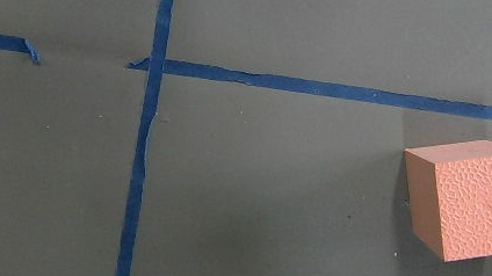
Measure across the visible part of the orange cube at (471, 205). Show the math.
True size ≈ 7.3 cm
Edge pixels: (464, 143), (477, 256)
Size in the image = sqrt((477 - 464)^2 + (256 - 143)^2) = 114 px
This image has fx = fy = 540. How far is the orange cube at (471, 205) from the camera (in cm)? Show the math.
Distance from the camera = focal length * true size / size in the image = 540 * 7.3 / 114 = 34.6 cm
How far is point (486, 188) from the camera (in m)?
0.327
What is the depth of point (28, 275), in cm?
36.2
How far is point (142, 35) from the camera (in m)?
0.369
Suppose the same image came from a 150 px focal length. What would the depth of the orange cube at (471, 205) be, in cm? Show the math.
Distance from the camera = focal length * true size / size in the image = 150 * 7.3 / 114 = 9.6 cm
